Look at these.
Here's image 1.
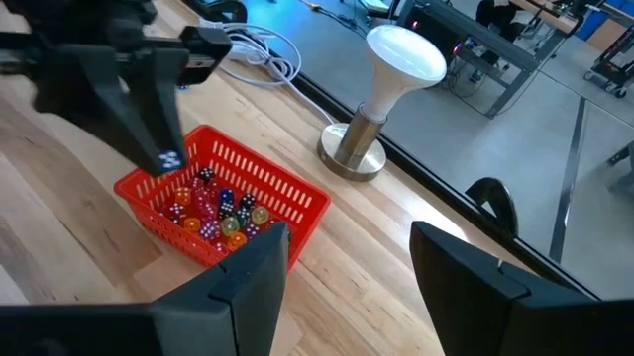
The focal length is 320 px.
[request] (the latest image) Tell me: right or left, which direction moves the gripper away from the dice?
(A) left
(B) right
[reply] (B)
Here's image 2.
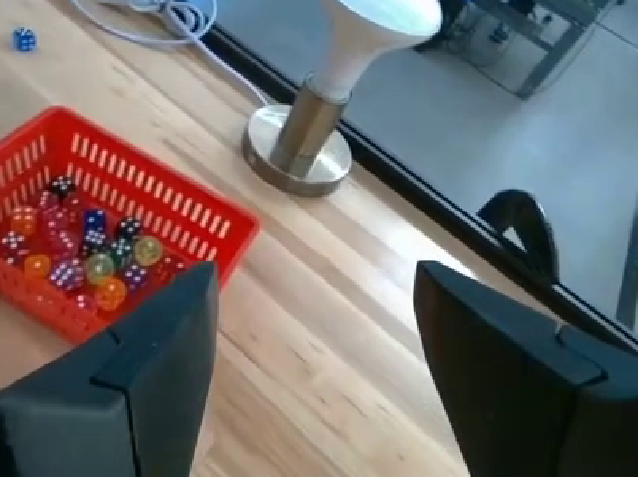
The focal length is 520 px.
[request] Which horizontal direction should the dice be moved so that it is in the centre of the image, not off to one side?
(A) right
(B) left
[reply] (A)
